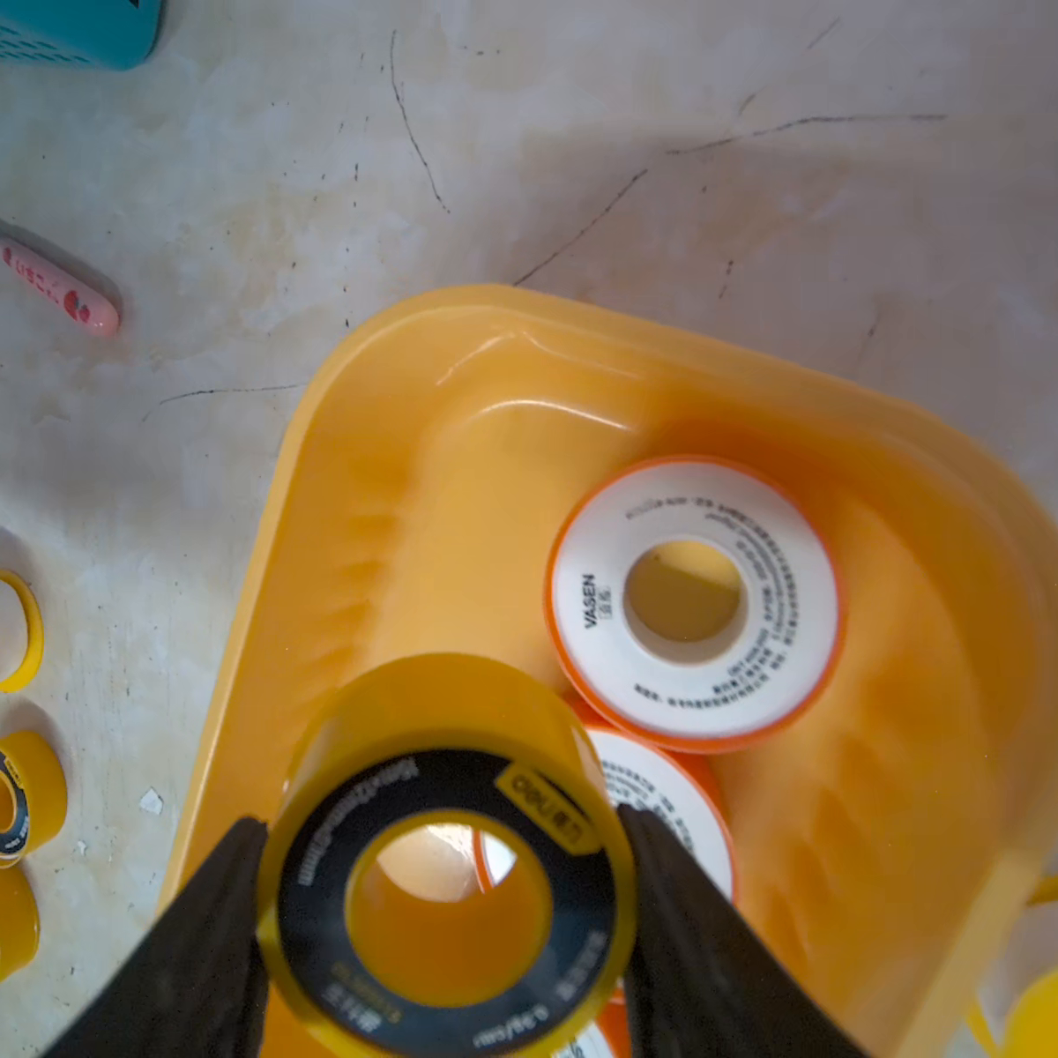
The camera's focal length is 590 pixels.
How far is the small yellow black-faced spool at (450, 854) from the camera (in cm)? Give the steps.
True span ≈ 5.0 cm
Endpoints: (264, 854), (629, 854)
Span in pixels = 629 − 264 = 365 px
Distance from the camera = focal length × true span ÷ span in pixels = 590 × 5.0 ÷ 365 = 8.1 cm
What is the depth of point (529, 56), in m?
0.19
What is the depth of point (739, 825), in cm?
17.4
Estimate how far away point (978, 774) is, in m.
0.11
